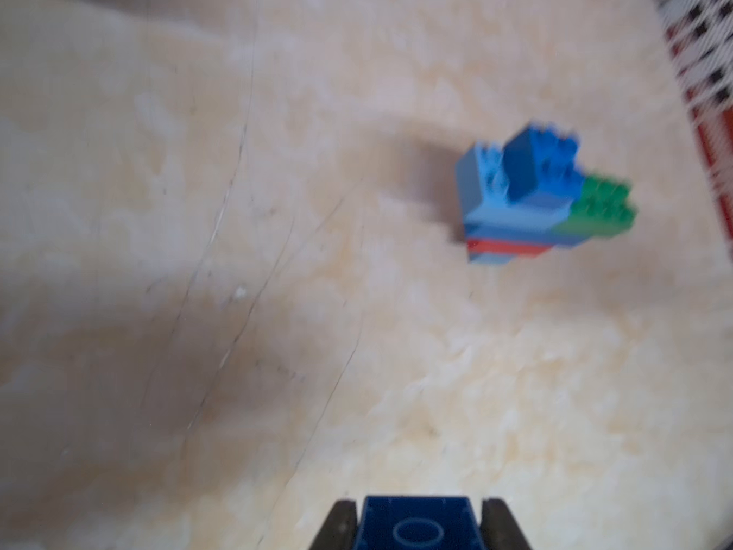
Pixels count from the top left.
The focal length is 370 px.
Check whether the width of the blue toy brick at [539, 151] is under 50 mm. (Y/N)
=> Y
